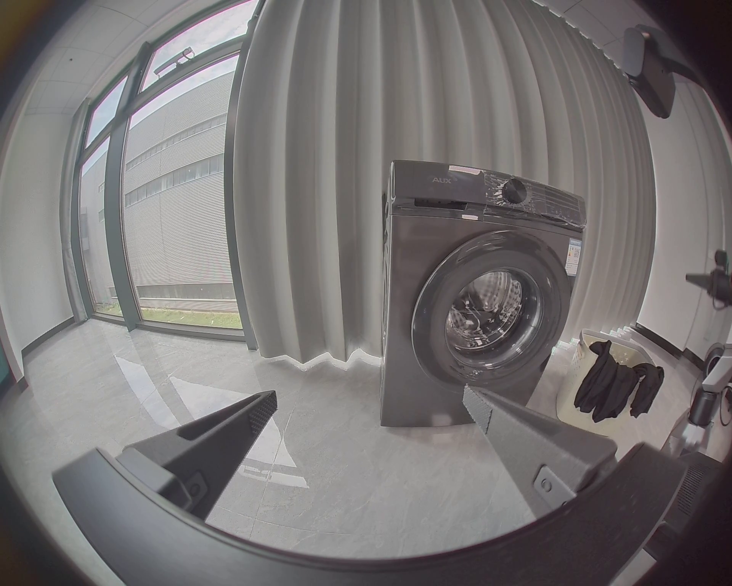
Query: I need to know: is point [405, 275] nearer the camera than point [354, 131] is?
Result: Yes
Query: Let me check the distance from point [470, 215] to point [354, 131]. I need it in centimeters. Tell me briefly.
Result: Just about 64.2 centimetres.
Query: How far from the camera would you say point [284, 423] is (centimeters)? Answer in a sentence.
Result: The depth is 65.0 centimetres.
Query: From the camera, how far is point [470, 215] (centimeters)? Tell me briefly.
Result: Looks like 40.1 centimetres.
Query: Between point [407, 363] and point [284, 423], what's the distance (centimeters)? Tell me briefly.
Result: Around 54.1 centimetres, point to point.
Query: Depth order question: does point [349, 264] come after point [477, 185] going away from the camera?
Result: Yes
